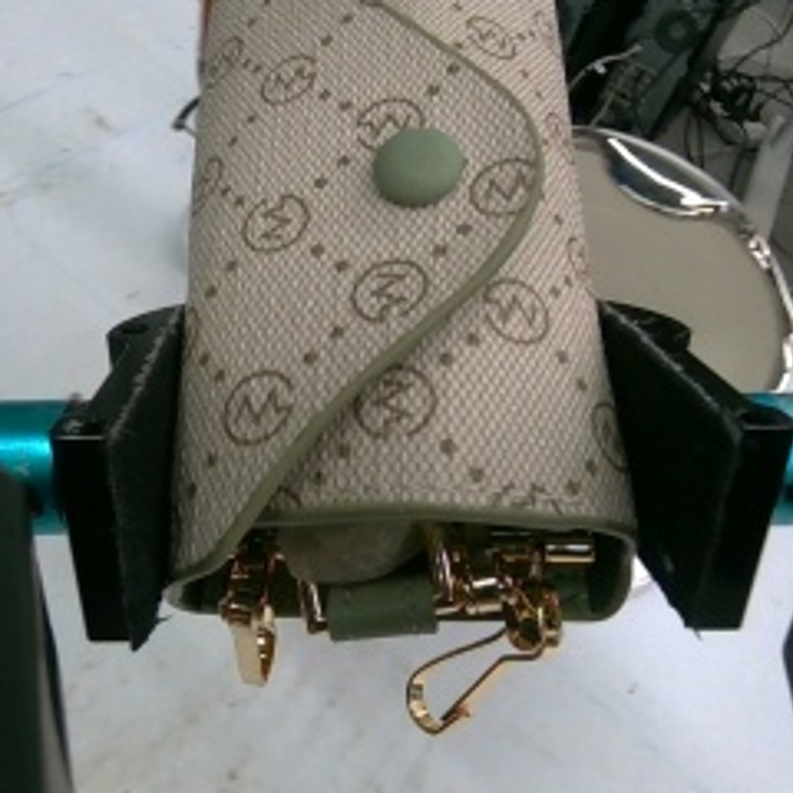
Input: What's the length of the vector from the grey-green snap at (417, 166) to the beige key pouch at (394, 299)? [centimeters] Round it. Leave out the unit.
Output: 2
